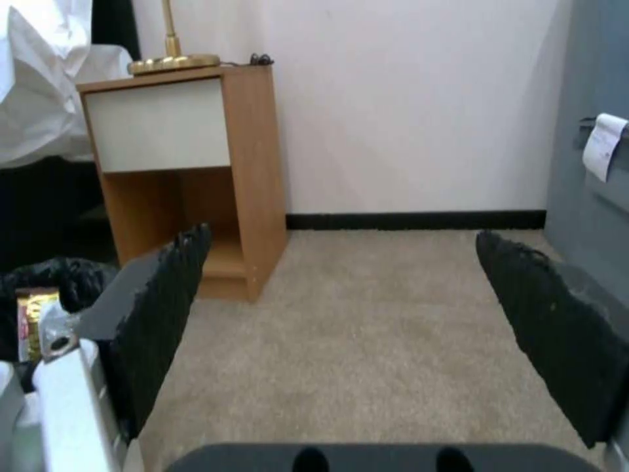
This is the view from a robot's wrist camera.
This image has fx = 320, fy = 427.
(1) Estimate the depth separation of point column 447, row 278 relative to point column 88, row 284. (Unit: cm) Number only.
Solution: 43.1
(2) How far away from the viewer does point column 217, row 328 sit in cm? Number only.
Solution: 77.2
(3) Answer this for the image: point column 327, row 136 closer to the camera than point column 5, row 219? (yes/no)
Solution: No.
(4) For this image, is point column 161, row 158 less than 100 centimetres away from the camera? (yes/no)
Solution: Yes.
(5) Along the viewing direction, how far away is point column 556, row 195 in cm? Number only.
Solution: 90.4
